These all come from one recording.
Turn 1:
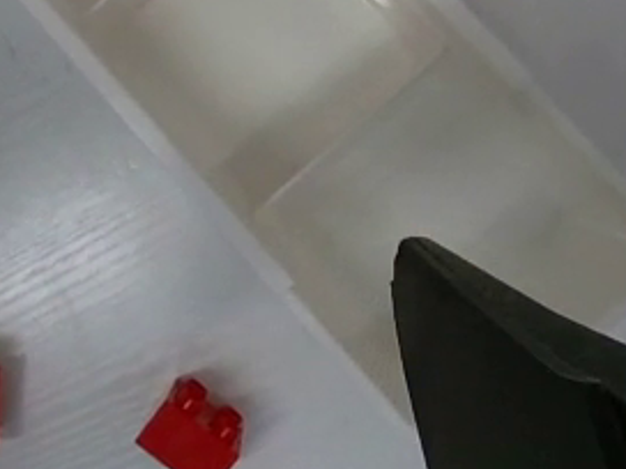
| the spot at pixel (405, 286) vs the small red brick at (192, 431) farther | small red brick at (192, 431) |
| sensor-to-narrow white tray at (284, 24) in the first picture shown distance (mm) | 327 |
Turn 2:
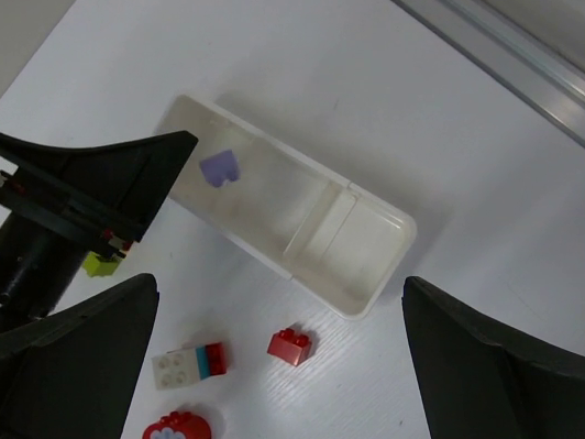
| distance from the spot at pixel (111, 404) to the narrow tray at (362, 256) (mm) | 318 |
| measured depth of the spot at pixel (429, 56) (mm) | 416 |
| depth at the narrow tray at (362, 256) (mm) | 411 |
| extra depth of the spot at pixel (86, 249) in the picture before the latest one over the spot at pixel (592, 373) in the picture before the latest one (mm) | 241 |
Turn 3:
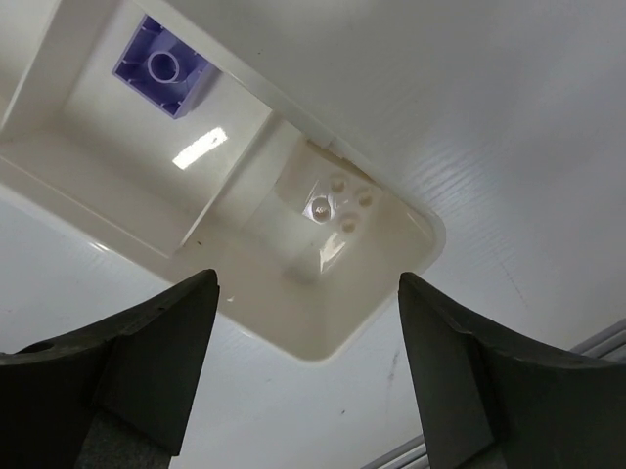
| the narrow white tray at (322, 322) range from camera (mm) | 205 |
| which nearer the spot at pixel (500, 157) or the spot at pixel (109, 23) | spot at pixel (109, 23) |
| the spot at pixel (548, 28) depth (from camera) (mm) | 188 |
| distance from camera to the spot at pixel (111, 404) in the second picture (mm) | 114 |
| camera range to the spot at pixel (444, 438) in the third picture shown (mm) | 95 |
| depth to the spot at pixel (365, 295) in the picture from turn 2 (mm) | 403 |
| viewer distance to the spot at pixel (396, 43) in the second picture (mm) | 428 |
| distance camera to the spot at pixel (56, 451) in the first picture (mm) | 343 |
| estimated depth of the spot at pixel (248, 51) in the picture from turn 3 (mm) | 187 |
